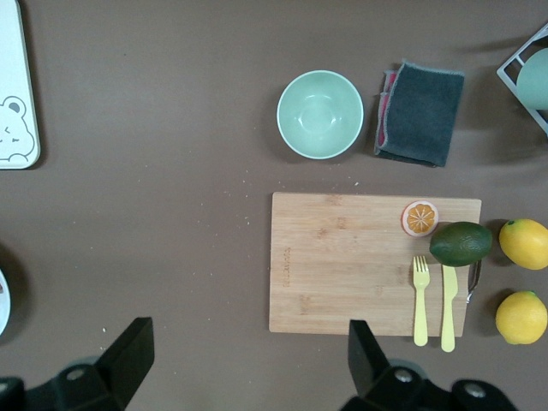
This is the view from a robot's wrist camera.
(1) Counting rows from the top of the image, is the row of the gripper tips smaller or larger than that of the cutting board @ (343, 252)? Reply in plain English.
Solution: The row number is larger for the gripper tips.
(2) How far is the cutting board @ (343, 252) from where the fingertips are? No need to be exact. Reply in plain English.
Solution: 39 centimeters, roughly.
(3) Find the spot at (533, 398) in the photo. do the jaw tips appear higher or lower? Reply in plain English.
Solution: The jaw tips are higher in the photo.
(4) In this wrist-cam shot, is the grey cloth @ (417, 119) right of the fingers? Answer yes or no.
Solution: Yes.
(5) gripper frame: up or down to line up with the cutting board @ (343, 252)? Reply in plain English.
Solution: Move down.
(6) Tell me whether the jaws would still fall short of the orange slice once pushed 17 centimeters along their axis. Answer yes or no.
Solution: Yes.
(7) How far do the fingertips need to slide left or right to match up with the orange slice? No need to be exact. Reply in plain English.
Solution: Maybe 24 centimeters to the right.
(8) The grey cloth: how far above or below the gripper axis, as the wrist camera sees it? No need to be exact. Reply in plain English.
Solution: The grey cloth is 15 centimeters up.
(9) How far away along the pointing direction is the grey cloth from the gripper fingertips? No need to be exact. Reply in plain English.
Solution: 34 centimeters or so.
